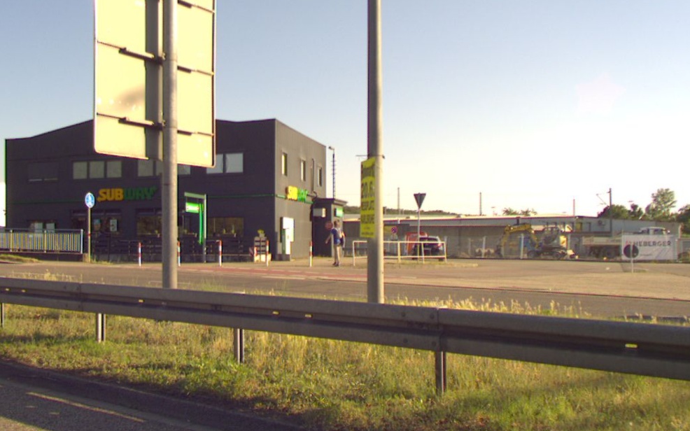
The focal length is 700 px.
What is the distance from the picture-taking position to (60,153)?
131 ft

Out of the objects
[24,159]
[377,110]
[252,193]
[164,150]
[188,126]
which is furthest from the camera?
[24,159]

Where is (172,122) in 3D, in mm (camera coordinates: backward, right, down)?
(-9894, -2500, -1314)

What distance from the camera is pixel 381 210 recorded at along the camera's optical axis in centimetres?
827

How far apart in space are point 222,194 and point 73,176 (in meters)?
10.00

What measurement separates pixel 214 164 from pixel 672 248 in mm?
48538

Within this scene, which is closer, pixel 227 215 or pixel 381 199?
pixel 381 199

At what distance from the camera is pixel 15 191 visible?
133ft

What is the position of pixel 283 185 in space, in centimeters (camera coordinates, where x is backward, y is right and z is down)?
(-3801, -343, -163)

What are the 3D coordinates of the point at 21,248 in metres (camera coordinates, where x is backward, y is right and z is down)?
(-30.04, -14.73, 1.46)

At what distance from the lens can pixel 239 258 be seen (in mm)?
33975

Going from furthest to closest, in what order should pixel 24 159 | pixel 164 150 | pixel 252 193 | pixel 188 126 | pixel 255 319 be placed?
pixel 24 159 > pixel 252 193 > pixel 188 126 > pixel 164 150 > pixel 255 319

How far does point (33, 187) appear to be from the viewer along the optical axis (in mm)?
40464

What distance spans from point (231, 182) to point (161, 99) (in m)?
27.4

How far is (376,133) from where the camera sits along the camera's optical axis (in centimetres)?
830

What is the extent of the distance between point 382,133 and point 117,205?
109ft

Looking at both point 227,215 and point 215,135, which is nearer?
point 215,135

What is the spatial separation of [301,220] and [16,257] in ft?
55.0

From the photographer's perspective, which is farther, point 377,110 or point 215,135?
point 215,135

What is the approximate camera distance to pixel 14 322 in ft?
29.3

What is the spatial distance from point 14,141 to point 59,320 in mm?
35734

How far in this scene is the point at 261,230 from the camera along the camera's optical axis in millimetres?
36683

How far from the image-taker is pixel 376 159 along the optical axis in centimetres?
814
